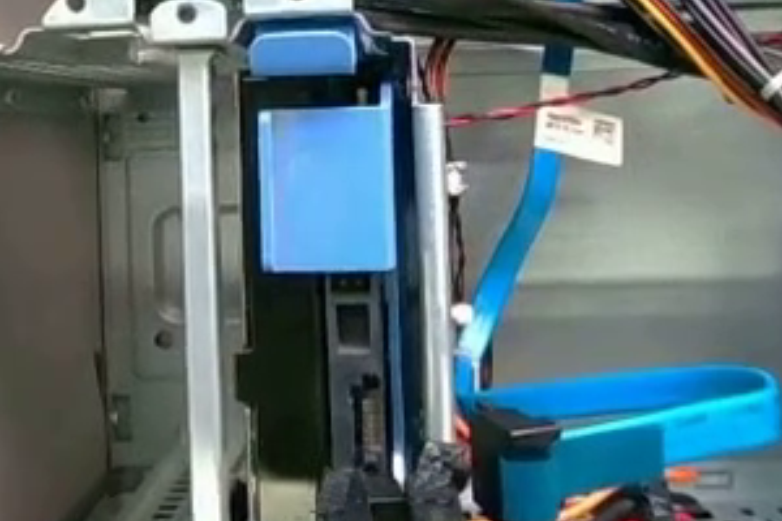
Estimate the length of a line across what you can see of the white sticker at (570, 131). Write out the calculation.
Actual size: about 2.3 cm
Edges: (538, 123), (622, 144)
Apparent size = sqrt((622 - 538)^2 + (144 - 123)^2) = 87 px
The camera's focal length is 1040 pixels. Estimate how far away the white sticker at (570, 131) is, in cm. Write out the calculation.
Depth = focal length * actual size / apparent size = 1040 * 2.3 / 87 = 27.5 cm
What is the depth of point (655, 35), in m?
0.25
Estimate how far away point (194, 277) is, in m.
0.17
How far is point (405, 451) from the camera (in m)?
0.17
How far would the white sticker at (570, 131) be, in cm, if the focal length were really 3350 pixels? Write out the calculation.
Depth = focal length * actual size / apparent size = 3350 * 2.3 / 87 = 88.6 cm
